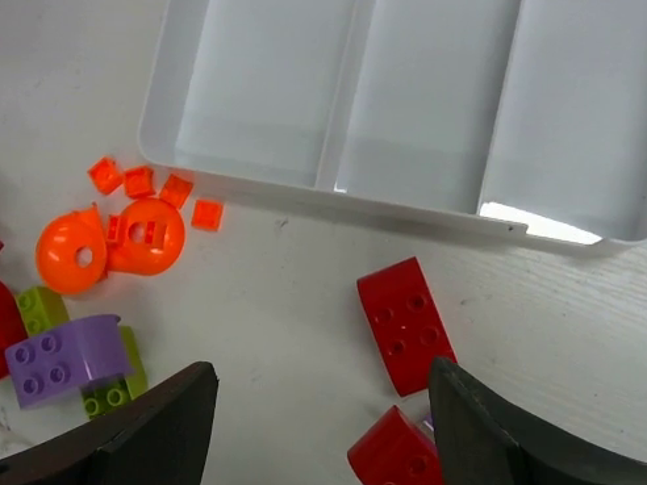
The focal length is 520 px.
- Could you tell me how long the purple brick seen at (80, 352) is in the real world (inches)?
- 2.2 in
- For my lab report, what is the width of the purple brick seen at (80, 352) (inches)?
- 1.3 in
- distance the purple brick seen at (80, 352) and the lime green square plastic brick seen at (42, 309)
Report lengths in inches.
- 2.8 in
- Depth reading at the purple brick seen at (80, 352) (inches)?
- 9.9 in
